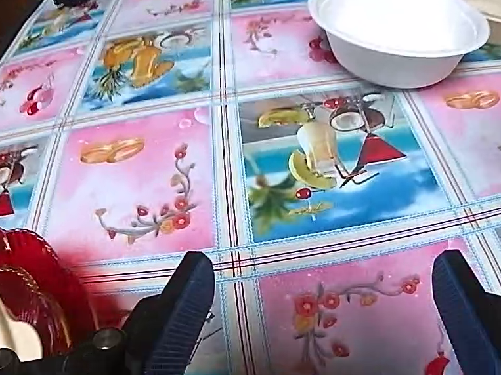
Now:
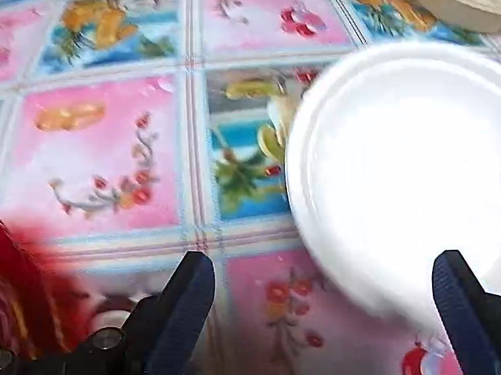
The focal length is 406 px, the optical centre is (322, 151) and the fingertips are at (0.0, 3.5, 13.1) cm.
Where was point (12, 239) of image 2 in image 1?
[60, 262]
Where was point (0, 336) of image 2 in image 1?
[46, 347]
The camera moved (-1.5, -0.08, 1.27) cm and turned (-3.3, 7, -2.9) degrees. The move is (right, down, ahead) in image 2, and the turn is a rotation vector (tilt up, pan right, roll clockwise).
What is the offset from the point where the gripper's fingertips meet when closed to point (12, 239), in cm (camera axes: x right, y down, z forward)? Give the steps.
Match in image 1: (60, 262)
Lens distortion: too large to triangulate
Estimated depth ~ 13.9 cm
Right of the camera ~ -13.9 cm
Down from the camera ~ 3.9 cm
Offset = (right, down, depth) - fingertips = (-13.9, 3.9, 13.9) - (0.0, 3.5, 13.1) = (-13.9, 0.4, 0.8) cm
Would closing now pinch that exact spot? no
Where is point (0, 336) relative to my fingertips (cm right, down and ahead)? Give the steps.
Match in image 1: (46, 347)
Lens distortion: too large to triangulate
Estimated depth ~ 12.1 cm
Right of the camera ~ -14.1 cm
Down from the camera ~ 8.1 cm
Offset = (right, down, depth) - fingertips = (-14.1, 8.1, 12.1) - (0.0, 3.5, 13.1) = (-14.1, 4.6, -1.0) cm
Would closing now pinch that exact spot? no
